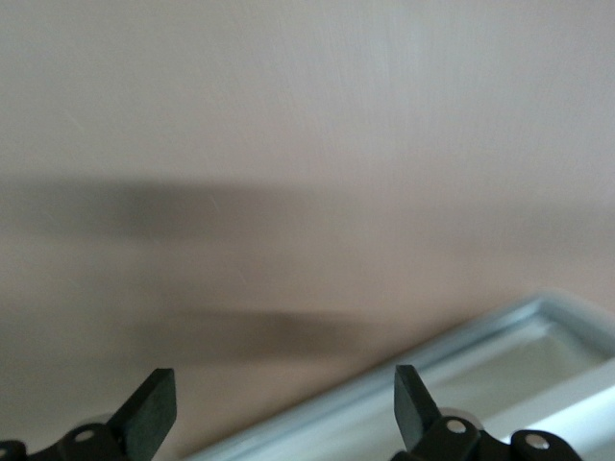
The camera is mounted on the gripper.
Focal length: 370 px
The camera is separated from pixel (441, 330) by 0.240m.
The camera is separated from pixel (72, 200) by 0.193m.
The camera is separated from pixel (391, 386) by 0.241m.
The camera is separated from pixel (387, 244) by 0.218m.
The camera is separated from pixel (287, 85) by 0.187m.
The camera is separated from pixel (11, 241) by 0.197m.
